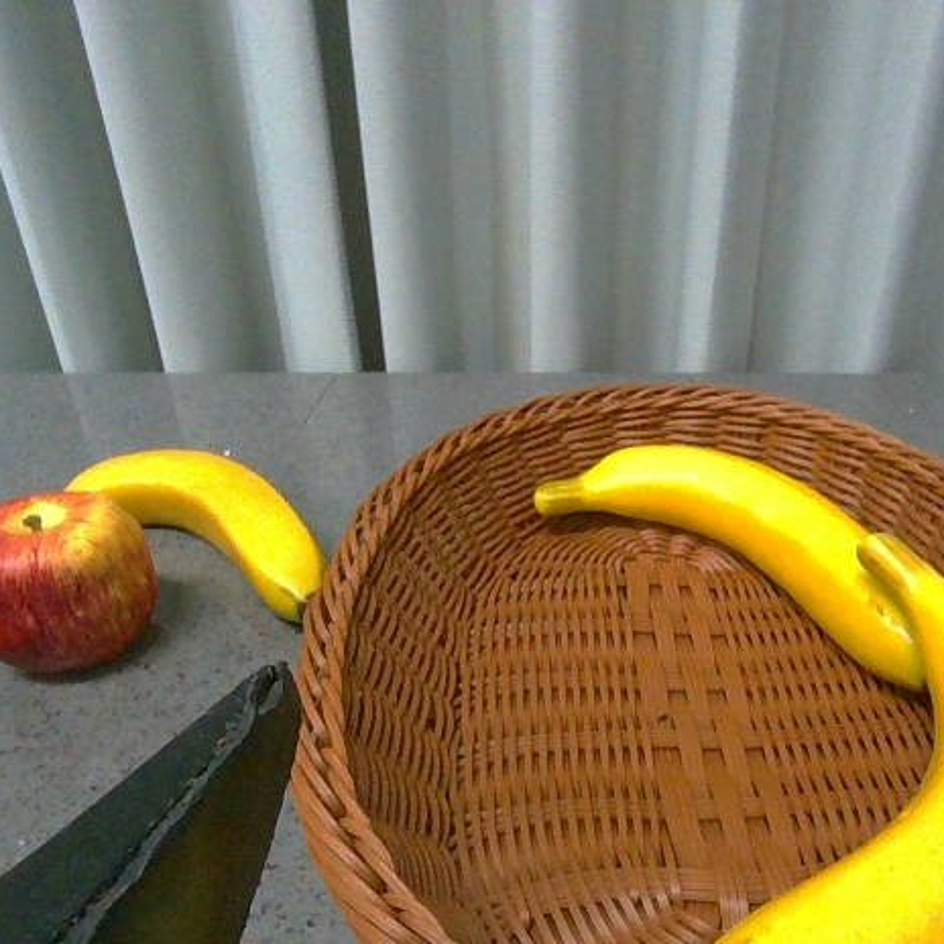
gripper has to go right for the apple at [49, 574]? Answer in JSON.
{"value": false}
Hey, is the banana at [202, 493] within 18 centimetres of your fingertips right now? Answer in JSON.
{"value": false}
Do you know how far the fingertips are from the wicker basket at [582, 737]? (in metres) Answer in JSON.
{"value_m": 0.193}
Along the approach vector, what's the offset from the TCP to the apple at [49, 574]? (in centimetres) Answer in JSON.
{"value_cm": 17.4}
